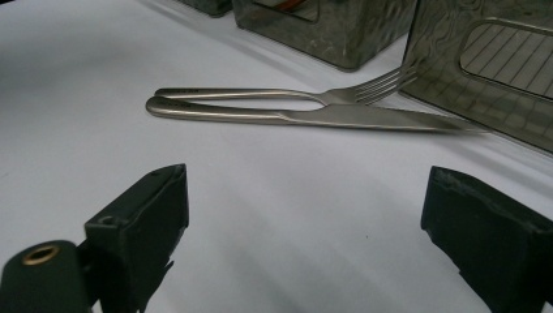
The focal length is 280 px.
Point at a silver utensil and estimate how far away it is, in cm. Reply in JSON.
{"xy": [354, 115], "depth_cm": 18.5}
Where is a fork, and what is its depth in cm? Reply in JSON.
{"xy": [363, 94], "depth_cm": 19.9}
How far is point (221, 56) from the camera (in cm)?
26.1
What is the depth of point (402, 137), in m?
0.17
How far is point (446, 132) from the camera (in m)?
0.17
